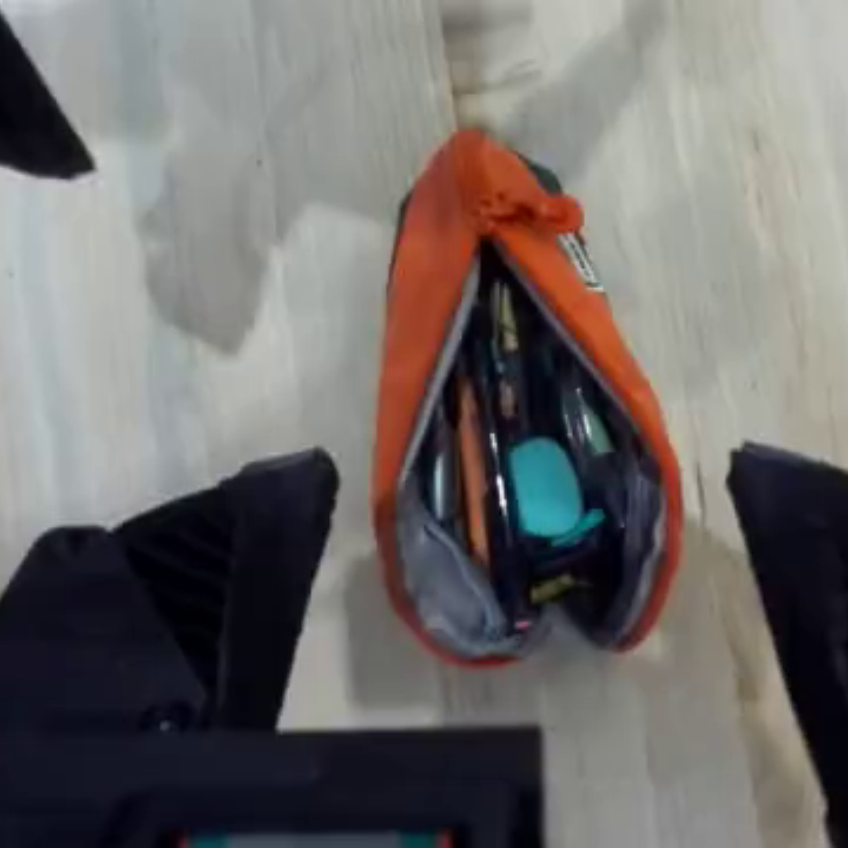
Query: Does a 0.2 m opening suffice to grasp the bag at pixel (526, 474) across its width? (yes/no)
Result: Yes.
Query: How long is the bag at pixel (526, 474) please? Answer in m. Just the number.
Result: 0.213
Query: The bag at pixel (526, 474) — depth? Answer in m. Just the number.
Result: 0.366
